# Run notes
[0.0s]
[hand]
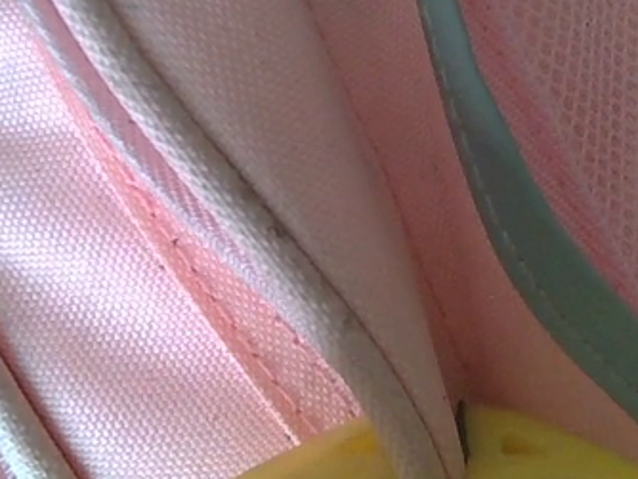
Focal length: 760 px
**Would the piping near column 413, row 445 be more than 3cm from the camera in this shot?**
yep

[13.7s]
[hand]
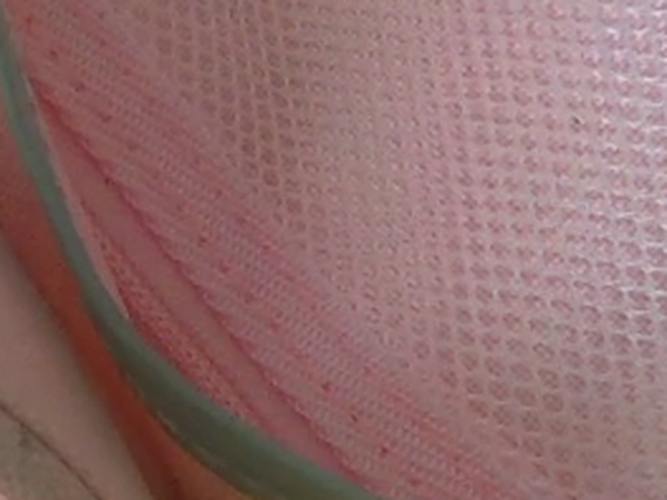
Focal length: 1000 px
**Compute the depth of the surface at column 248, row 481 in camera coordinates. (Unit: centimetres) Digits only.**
9.1

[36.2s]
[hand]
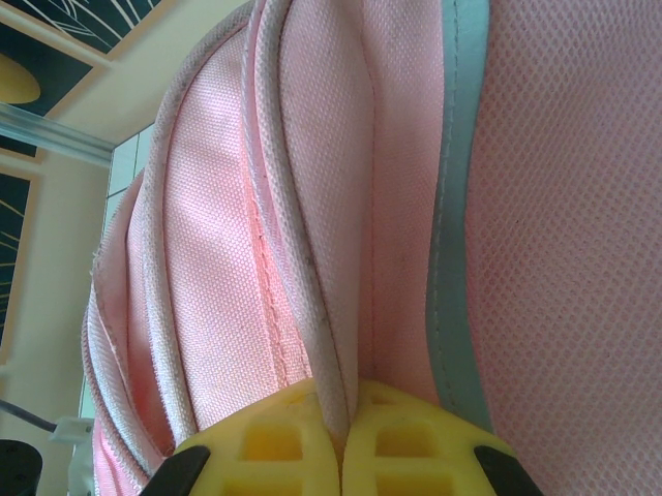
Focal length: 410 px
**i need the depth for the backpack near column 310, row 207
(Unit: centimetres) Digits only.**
7.7

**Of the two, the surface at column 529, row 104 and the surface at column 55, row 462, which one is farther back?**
surface at column 55, row 462

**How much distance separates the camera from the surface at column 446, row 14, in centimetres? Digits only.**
8.7

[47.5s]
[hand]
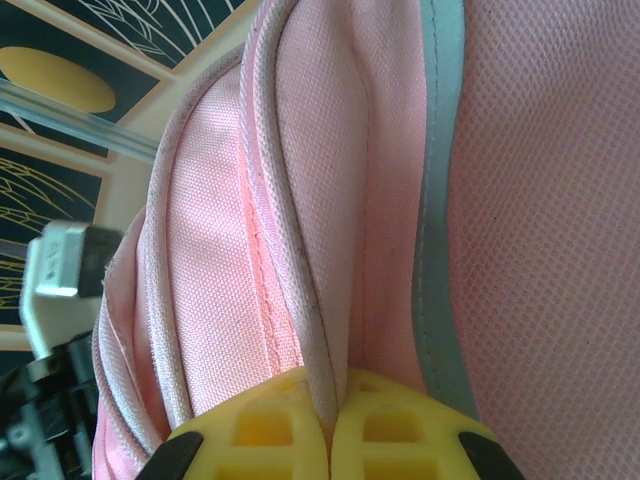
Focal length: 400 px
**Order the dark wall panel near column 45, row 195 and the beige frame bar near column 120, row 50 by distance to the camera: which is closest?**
beige frame bar

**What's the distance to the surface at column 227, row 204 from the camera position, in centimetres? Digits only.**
10.0

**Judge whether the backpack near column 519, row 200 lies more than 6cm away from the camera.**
yep

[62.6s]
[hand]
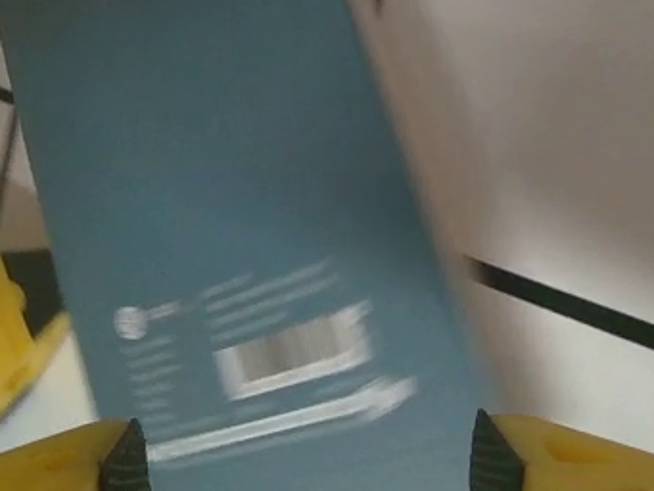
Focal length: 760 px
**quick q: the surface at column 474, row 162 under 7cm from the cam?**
nope

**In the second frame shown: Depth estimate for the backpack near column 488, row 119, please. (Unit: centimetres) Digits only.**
9.5

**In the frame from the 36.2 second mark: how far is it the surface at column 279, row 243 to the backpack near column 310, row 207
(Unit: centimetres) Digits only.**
0.9

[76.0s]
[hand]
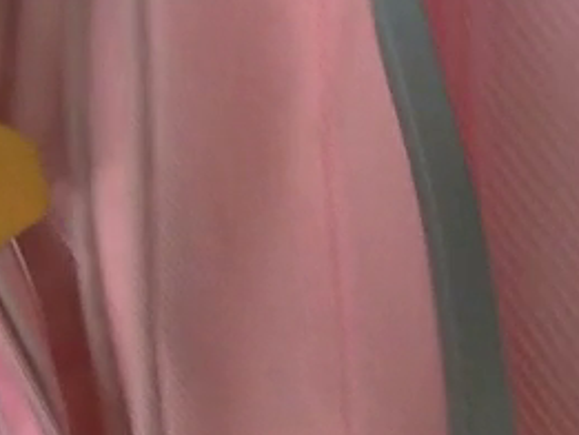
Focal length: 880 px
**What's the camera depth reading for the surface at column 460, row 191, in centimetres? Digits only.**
14.5

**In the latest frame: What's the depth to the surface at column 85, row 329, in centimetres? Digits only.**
16.7

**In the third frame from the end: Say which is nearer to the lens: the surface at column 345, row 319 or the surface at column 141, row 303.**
surface at column 345, row 319

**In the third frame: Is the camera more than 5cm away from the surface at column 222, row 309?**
yep

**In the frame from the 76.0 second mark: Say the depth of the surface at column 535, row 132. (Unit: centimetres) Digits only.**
15.0

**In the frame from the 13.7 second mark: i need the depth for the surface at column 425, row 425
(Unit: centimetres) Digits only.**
9.5

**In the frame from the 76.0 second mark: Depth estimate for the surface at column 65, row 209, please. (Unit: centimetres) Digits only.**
17.3

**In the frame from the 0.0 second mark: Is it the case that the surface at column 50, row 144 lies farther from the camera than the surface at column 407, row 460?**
yep

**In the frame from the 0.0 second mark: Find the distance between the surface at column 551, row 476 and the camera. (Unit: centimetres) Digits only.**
7.2

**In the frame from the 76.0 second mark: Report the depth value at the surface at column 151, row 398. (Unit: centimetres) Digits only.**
15.5

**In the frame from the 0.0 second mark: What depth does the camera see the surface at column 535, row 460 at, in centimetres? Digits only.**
7.5

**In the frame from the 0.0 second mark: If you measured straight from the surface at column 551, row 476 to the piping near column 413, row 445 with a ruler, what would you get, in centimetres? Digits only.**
1.5

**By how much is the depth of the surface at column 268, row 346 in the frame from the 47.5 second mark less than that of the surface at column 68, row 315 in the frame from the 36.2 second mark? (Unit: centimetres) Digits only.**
62.6

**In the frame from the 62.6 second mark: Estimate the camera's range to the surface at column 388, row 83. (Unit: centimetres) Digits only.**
13.6

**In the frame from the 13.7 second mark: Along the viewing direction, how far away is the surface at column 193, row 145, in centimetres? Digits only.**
9.6

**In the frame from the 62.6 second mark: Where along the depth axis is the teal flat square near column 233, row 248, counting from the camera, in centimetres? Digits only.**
14.8

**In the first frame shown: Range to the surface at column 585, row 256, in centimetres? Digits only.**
8.6

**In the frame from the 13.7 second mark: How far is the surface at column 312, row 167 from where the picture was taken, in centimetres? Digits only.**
9.7

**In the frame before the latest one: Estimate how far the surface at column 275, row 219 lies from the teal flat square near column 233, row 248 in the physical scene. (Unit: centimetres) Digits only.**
1.1

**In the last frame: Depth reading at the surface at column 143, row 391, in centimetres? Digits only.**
15.6

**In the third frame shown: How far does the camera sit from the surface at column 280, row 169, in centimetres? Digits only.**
7.7

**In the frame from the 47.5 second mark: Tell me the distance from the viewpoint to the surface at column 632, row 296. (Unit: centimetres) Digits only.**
8.8

